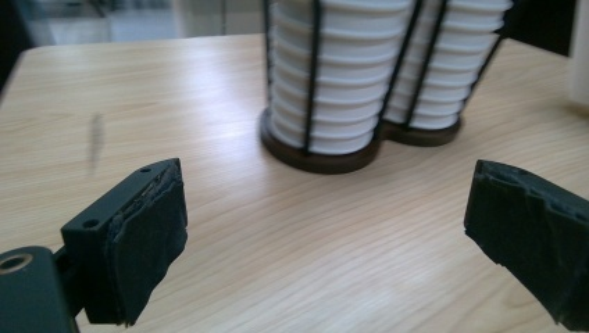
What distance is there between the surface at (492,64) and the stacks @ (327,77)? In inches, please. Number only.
16.5
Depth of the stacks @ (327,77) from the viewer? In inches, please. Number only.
7.4
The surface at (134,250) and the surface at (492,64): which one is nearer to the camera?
surface at (134,250)
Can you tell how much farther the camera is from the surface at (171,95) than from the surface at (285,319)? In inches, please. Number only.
6.3
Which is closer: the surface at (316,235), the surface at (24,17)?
surface at (316,235)
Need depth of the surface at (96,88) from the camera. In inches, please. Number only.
12.0
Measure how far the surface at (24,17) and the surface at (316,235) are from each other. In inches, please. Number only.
56.7
